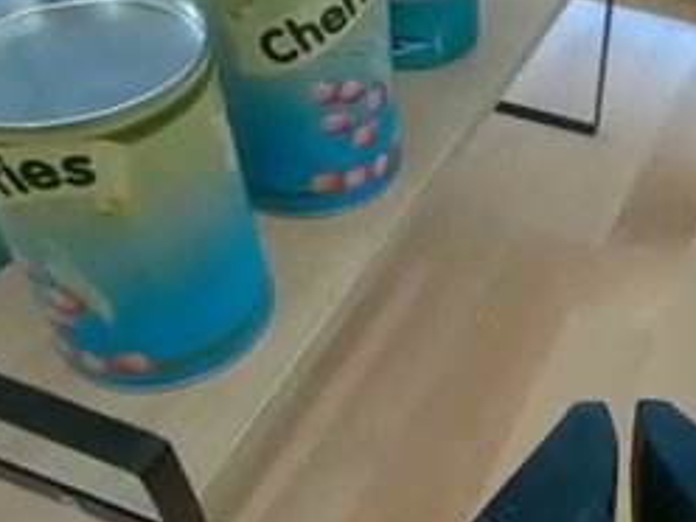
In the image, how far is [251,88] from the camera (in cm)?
29.7

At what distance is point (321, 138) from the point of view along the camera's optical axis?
31.2cm

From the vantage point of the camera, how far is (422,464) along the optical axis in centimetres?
42.6

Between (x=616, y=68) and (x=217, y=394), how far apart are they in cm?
46.8

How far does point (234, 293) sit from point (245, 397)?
31 millimetres

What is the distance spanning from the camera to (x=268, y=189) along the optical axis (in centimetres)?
32.8

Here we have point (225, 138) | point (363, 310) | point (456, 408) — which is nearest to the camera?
point (225, 138)

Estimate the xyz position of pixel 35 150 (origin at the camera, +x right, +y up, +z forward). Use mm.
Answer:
(-68, 25, 221)

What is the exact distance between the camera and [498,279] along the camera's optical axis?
1.658 ft

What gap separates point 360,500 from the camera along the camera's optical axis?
1.364ft

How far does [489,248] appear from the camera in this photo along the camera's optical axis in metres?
0.525

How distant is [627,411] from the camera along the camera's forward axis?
43.2 cm

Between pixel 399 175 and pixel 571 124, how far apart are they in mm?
291

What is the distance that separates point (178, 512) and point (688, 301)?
32.7cm

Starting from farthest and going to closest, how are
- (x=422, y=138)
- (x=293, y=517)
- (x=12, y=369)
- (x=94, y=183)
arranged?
(x=293, y=517), (x=422, y=138), (x=12, y=369), (x=94, y=183)

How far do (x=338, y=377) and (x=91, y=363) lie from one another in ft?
0.662

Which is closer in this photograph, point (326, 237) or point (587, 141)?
point (326, 237)

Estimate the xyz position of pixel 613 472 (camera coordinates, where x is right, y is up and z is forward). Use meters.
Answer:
(0.025, -0.020, 0.082)

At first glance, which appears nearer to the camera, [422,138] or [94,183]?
[94,183]

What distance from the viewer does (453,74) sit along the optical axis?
39.3cm

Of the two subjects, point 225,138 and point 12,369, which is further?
point 12,369

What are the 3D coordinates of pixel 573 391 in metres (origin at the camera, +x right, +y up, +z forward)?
(0.113, -0.066, 0.445)

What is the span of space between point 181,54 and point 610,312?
31.0cm
